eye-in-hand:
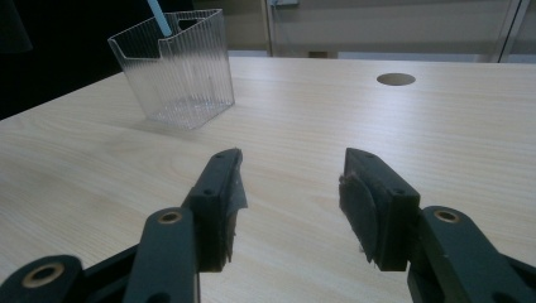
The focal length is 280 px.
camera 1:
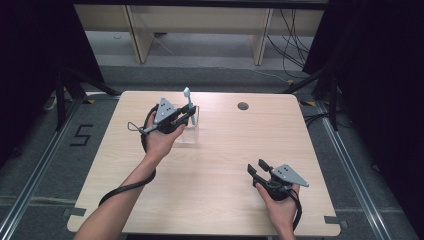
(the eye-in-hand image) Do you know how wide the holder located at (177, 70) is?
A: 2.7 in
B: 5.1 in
B: 5.1 in
